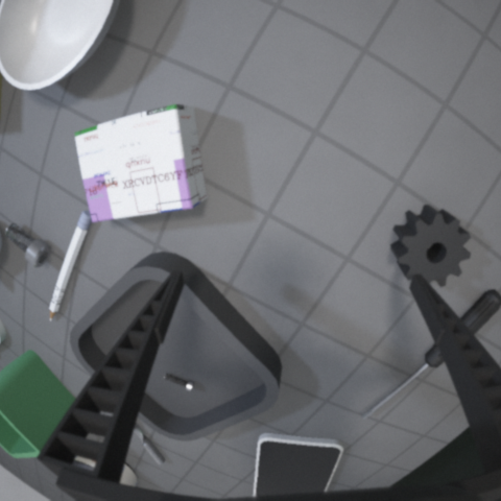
- up/down move to align with the bowl at [48, 38] (tool frame): 128 millimetres up
- fingertip approach distance the tray at [186, 352]: 26 millimetres
- fingertip aim correction toward the tray at [186, 352]: 73 millimetres left / 80 millimetres down
- forward reach from the gripper tips to the gear at [437, 253]: 20 millimetres
- the screwdriver at [433, 355] sideways distance from gripper: 87 millimetres right
